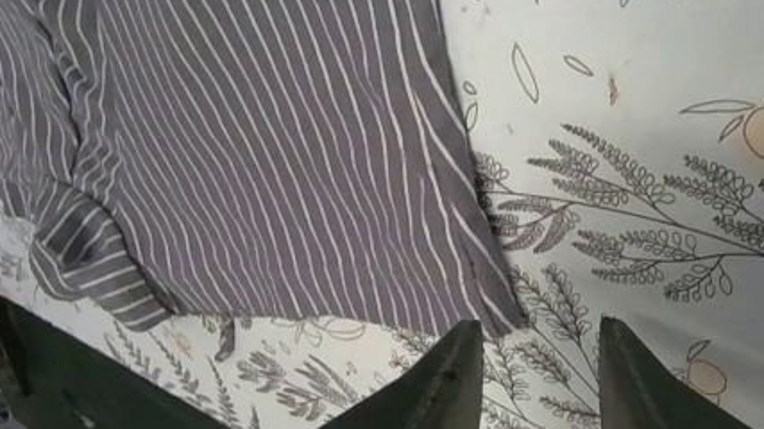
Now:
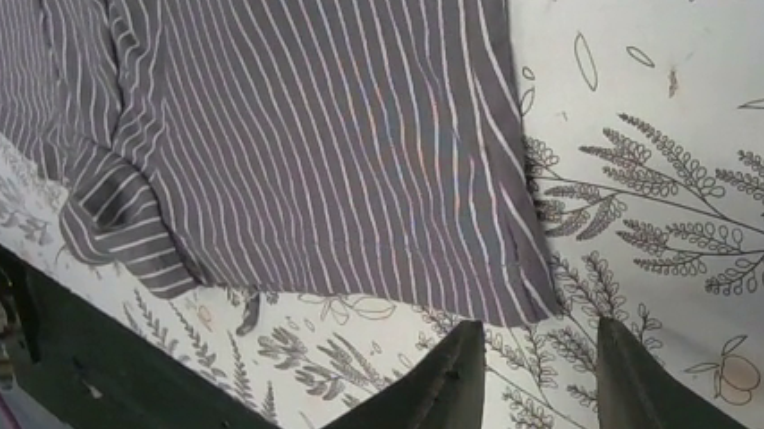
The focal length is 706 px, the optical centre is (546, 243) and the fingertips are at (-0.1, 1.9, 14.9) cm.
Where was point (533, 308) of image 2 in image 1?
[494, 323]
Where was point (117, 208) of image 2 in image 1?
[82, 244]
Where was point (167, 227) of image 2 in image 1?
[134, 260]
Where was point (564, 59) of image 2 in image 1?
[503, 72]
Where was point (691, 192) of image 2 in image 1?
[641, 199]
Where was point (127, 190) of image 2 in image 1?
[91, 225]
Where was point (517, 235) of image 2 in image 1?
[472, 251]
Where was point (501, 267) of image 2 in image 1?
[460, 284]
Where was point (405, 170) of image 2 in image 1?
[358, 191]
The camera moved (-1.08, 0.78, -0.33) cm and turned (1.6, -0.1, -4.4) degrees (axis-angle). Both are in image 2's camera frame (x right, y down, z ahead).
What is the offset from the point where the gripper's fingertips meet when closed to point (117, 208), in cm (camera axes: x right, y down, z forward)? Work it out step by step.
Same point in image 1: (82, 244)
Lens distortion: small
With the camera's turn undone = (82, 244) rotated by (-1.6, 0.1, 4.4) degrees = (84, 228)
Shift in x = 84 - 117 = -33 px
Pixels from centre = 84 - 546 = -462 px
Depth = (focal length × move right - pixels from centre × move ahead) / shift = (706 × (-1.08) - (-462) × (-0.33)) / (-33) = (-762.48 - 152.46) / (-33) = -914.94 / (-33) = 27.7 cm
Right of the camera ≈ -17.1 cm
Down from the camera ≈ -1.4 cm
Offset = (right, down, depth) - fingertips = (-17.1, -1.4, 27.7) - (-0.1, 1.9, 14.9) = (-17.0, -3.3, 12.8) cm
Between the fingers? no
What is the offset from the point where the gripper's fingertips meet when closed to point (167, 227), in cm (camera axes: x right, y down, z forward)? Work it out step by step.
Same point in image 1: (134, 260)
Lens distortion: small
With the camera's turn undone = (134, 260) rotated by (-1.6, 0.1, 4.4) degrees = (135, 248)
Shift in x = 135 - 167 = -32 px
Pixels from centre = 135 - 546 = -411 px
Depth = (focal length × move right - pixels from centre × move ahead) / shift = (706 × (-1.08) - (-411) × (-0.33)) / (-32) = (-762.48 - 135.63) / (-32) = -898.11 / (-32) = 28.1 cm
Right of the camera ≈ -15.3 cm
Down from the camera ≈ -0.6 cm
Offset = (right, down, depth) - fingertips = (-15.3, -0.6, 28.1) - (-0.1, 1.9, 14.9) = (-15.2, -2.5, 13.2) cm
Between the fingers? no
